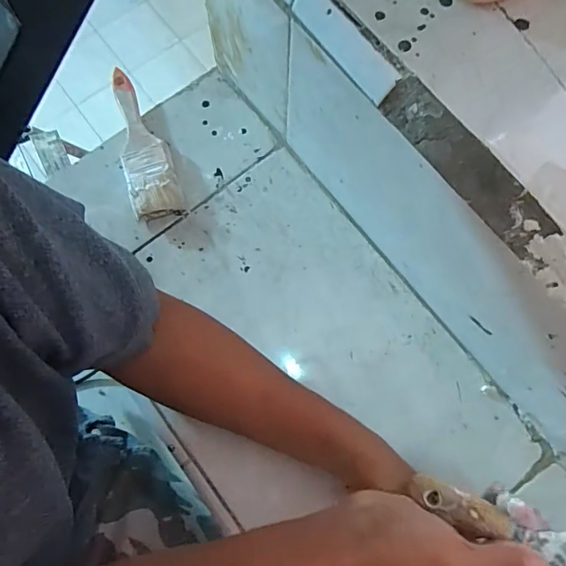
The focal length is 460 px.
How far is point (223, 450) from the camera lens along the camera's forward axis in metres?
0.431

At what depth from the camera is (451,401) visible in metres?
0.439

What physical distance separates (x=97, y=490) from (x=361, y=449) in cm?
27.9

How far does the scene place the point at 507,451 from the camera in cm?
42.5

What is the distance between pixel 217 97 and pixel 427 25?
0.277 m

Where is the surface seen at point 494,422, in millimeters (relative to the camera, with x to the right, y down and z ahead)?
(197, 129, 431)

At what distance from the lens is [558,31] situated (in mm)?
305

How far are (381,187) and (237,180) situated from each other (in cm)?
16.6

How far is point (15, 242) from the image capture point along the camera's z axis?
238mm

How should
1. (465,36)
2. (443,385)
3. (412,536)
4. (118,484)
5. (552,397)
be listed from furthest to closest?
(118,484) → (443,385) → (552,397) → (465,36) → (412,536)

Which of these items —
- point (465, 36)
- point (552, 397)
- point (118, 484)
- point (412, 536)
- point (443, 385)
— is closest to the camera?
point (412, 536)

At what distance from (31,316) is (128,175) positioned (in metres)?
0.267

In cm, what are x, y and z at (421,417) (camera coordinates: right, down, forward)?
(13.0, 12.7, 43.8)

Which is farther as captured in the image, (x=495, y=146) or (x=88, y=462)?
(x=88, y=462)

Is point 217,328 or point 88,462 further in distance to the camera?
point 88,462

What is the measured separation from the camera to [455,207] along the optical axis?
0.315m

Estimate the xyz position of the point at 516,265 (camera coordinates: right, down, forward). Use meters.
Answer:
(0.150, -0.011, 0.298)

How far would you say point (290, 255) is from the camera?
475 mm

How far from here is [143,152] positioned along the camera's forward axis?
0.489 m

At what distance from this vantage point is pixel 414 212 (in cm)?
37.4

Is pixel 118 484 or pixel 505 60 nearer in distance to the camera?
pixel 505 60

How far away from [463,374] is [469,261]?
0.147m

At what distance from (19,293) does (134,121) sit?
30.5 centimetres
